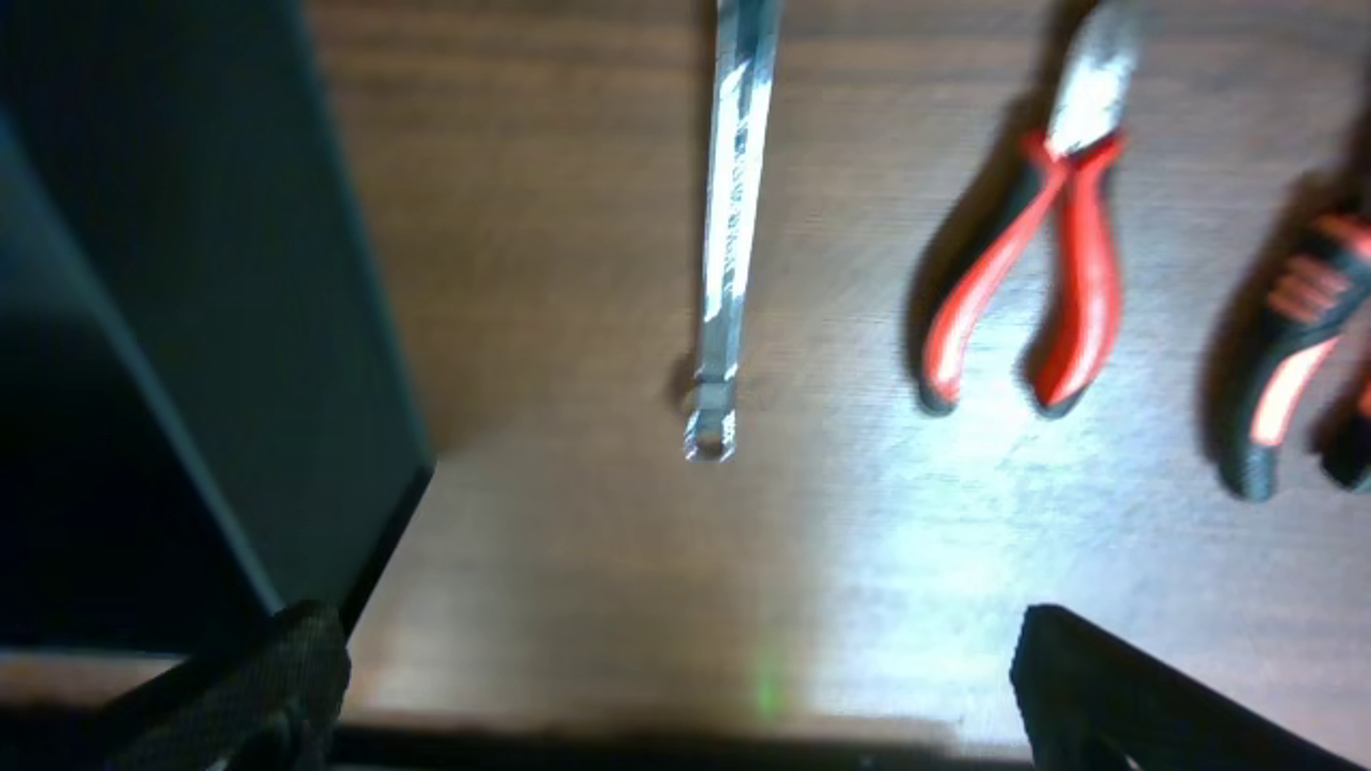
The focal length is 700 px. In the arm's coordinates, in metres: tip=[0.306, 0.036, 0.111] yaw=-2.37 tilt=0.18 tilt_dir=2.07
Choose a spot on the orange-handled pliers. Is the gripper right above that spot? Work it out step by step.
Orange-handled pliers: at (1074, 150)
Where the gripper would land: (703, 261)
Offset right in the image ≈ 0.086 m
Offset up in the image ≈ 0.036 m
Image right, in the arm's axes = (cos(yaw), sin(yaw)) = (cos(-2.37), sin(-2.37)) = (-0.717, -0.697)
Image up, in the arm's axes = (-sin(yaw), cos(yaw)) = (0.697, -0.717)
Move = offset right * image right + offset up * image up = 0.086 * (-0.717, -0.697) + 0.036 * (0.697, -0.717) = (-0.037, -0.086) m
New position = tip + move = (0.306, 0.036) + (-0.037, -0.086) = (0.269, -0.050) m
Length of the move = sqrt((-0.037)^2 + (-0.086)^2) = 0.094 m
Lined up (within 0.02 m)? 0.094 >= 0.02, so no
